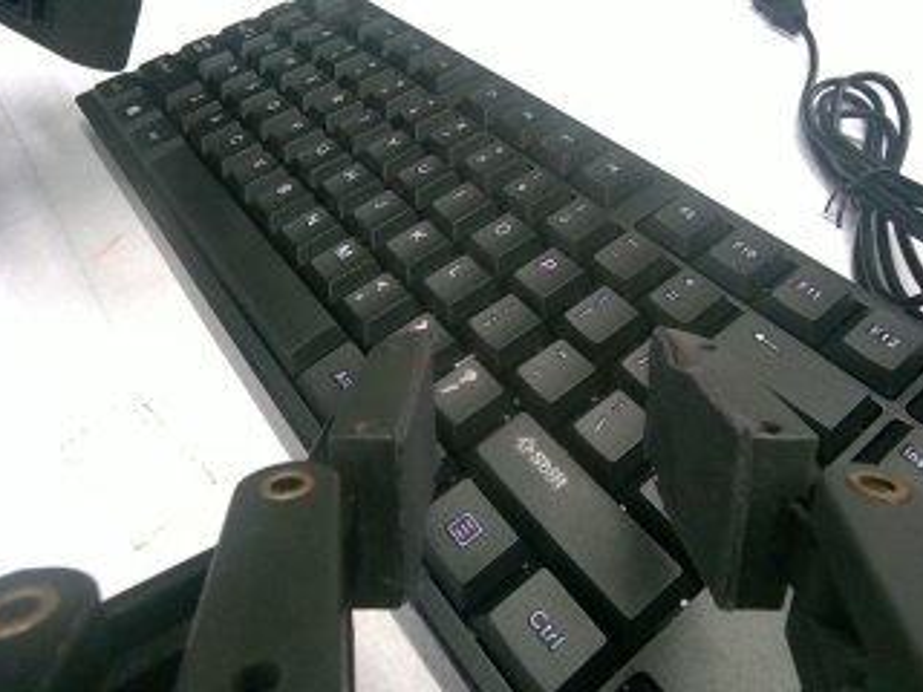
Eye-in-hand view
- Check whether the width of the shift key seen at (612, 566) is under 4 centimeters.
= yes
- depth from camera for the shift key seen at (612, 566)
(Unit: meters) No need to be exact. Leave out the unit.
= 0.12
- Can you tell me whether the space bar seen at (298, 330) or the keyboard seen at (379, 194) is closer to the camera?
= space bar
